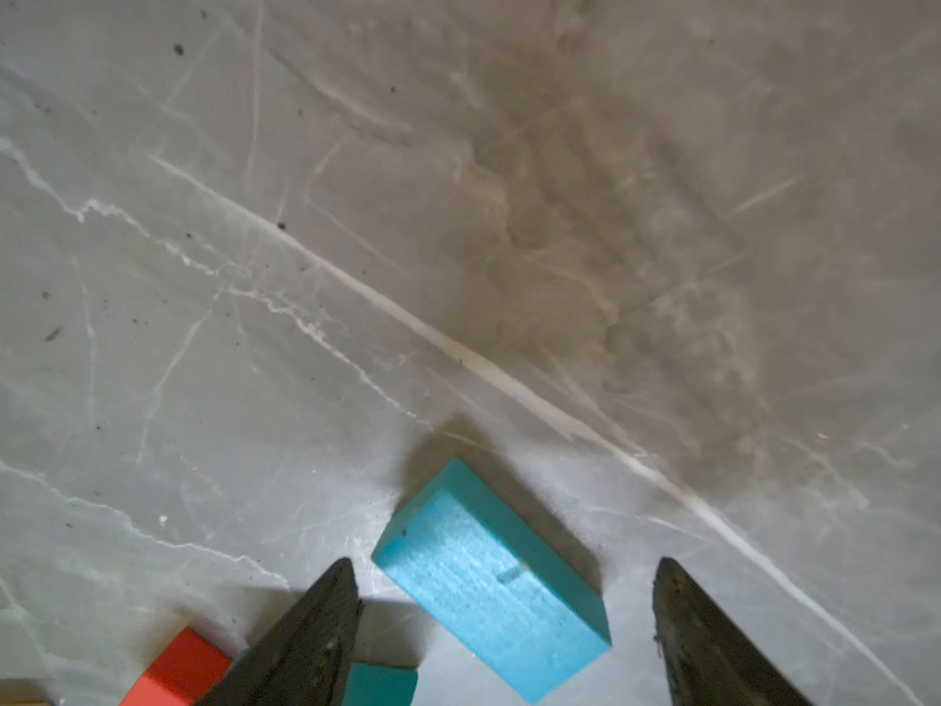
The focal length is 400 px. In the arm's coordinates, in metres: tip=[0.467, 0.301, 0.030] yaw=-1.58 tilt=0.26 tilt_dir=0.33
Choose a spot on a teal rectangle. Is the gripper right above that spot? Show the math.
Teal rectangle: pixel (487, 581)
Going straight down, the gripper lands at: (491, 564)
Offset right in the picture ≈ -0.001 m
Offset up in the picture ≈ -0.005 m
Picture right, in the arm's axes = (cos(yaw), sin(yaw)) = (cos(-1.58), sin(-1.58)) = (-0.009, -1.000)
Picture up, in the arm's axes = (-sin(yaw), cos(yaw)) = (1.000, -0.009)
Move = offset right × picture right + offset up × picture up = -0.001 × (-0.009, -1.000) + (-0.005) × (1.000, -0.009) = (-0.005, 0.001) m
Target = tip + move = (0.467, 0.301) + (-0.005, 0.001) = (0.462, 0.302) m
Length of the move = √((-0.005)² + 0.001²) = 0.005 m
Lined up (within 0.02 m)? 0.005 < 0.02, so yes
